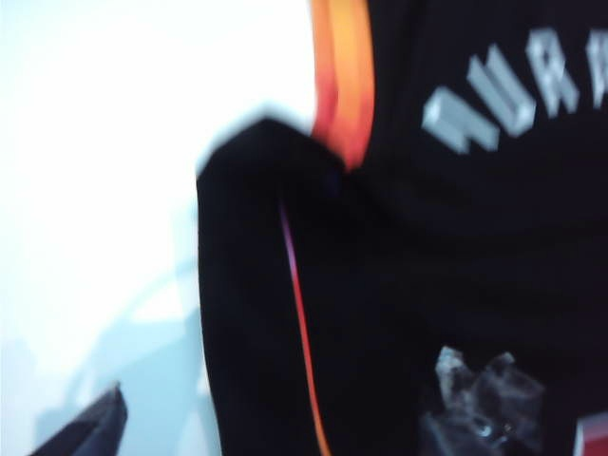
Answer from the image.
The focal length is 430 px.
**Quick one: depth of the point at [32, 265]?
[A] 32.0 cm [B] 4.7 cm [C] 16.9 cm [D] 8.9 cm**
[C]

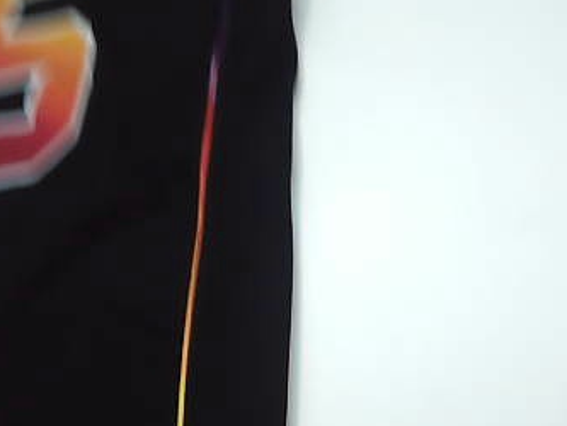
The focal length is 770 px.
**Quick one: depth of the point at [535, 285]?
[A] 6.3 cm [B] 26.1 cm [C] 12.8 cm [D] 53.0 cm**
[B]

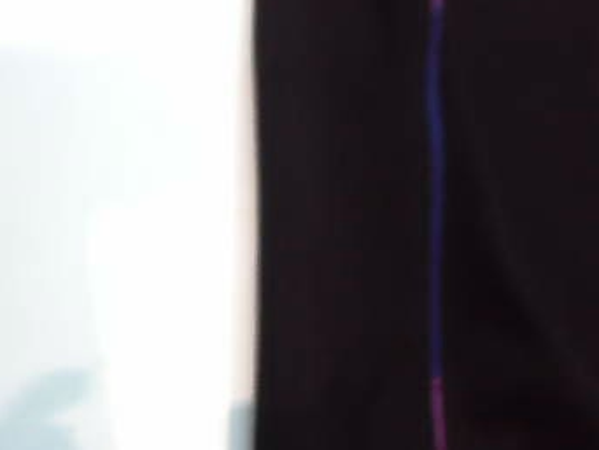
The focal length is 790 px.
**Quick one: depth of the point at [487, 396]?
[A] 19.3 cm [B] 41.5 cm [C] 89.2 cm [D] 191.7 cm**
[A]

